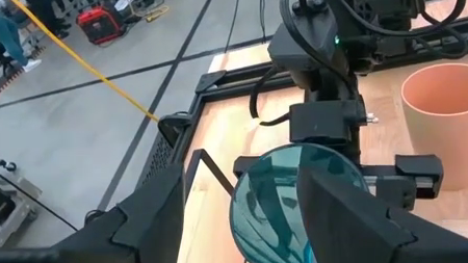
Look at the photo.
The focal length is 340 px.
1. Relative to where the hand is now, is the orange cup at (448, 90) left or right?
right
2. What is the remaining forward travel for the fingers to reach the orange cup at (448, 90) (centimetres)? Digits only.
25.7
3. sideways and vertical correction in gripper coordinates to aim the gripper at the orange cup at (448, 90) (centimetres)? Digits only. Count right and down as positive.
(24.7, 3.6)
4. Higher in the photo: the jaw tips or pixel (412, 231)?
the jaw tips
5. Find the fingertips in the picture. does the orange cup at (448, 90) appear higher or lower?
higher
